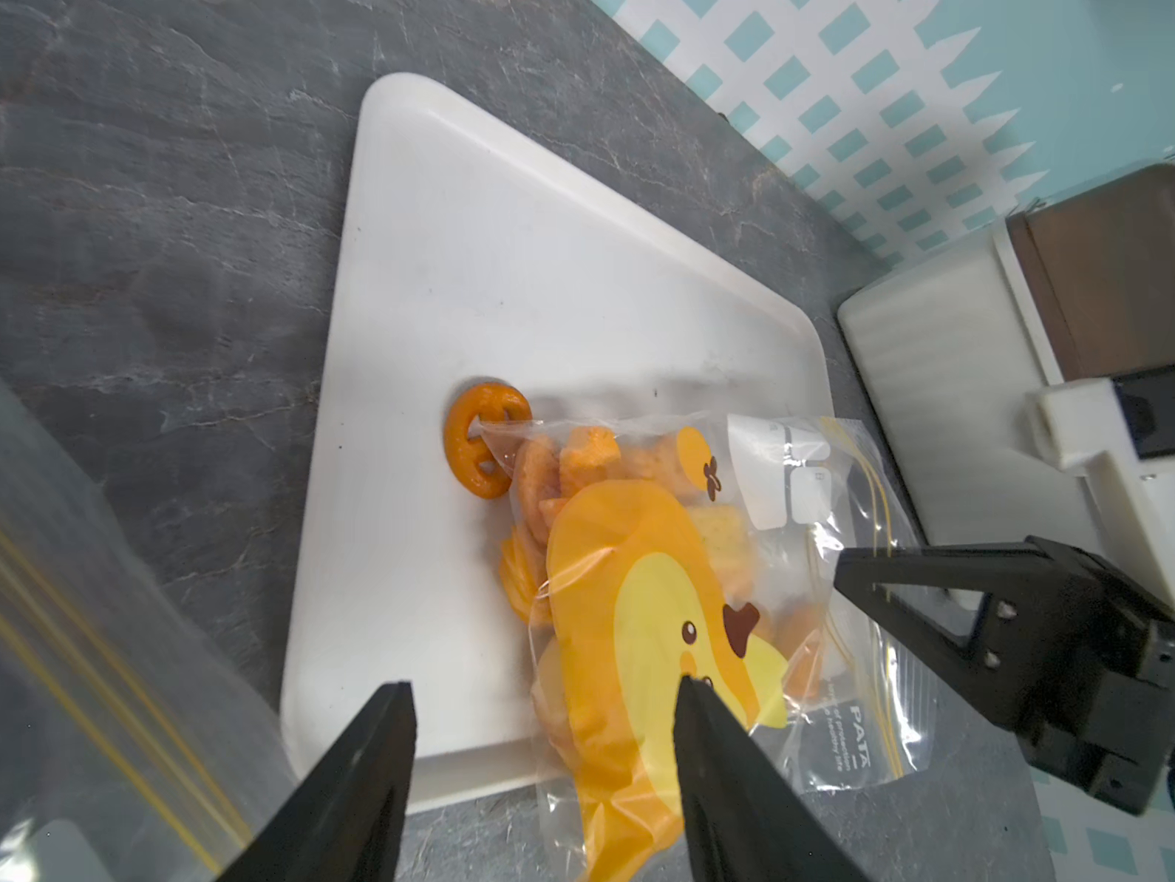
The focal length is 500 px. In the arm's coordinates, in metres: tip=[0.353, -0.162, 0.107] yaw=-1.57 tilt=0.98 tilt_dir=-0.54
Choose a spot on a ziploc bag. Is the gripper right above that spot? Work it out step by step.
Ziploc bag: at (683, 525)
Going straight down, the gripper lands at: (375, 670)
Offset right in the picture ≈ 0.096 m
Offset up in the picture ≈ 0.046 m
Picture right, in the arm's axes = (cos(yaw), sin(yaw)) = (cos(-1.57), sin(-1.57)) = (0.001, -1.000)
Picture up, in the arm's axes = (-sin(yaw), cos(yaw)) = (1.000, 0.001)
Move = offset right × picture right + offset up × picture up = 0.096 × (0.001, -1.000) + 0.046 × (1.000, 0.001) = (0.046, -0.096) m
Goal = tip + move = (0.353, -0.162) + (0.046, -0.096) = (0.399, -0.258) m
Distance to move = √(0.046² + (-0.096)²) = 0.106 m
Lined up (within 0.02 m)? 0.106 ≥ 0.02, so no
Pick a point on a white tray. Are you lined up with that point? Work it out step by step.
White tray: at (506, 272)
Going straight down, the gripper lands at: (375, 670)
Offset right in the picture ≈ 0.046 m
Offset up in the picture ≈ 0.160 m
Picture right, in the arm's axes = (cos(yaw), sin(yaw)) = (cos(-1.57), sin(-1.57)) = (0.001, -1.000)
Picture up, in the arm's axes = (-sin(yaw), cos(yaw)) = (1.000, 0.001)
Move = offset right × picture right + offset up × picture up = 0.046 × (0.001, -1.000) + 0.160 × (1.000, 0.001) = (0.160, -0.046) m
Goal = tip + move = (0.353, -0.162) + (0.160, -0.046) = (0.513, -0.208) m
Distance to move = √(0.160² + (-0.046)²) = 0.166 m
Lined up (within 0.02 m)? 0.166 ≥ 0.02, so no
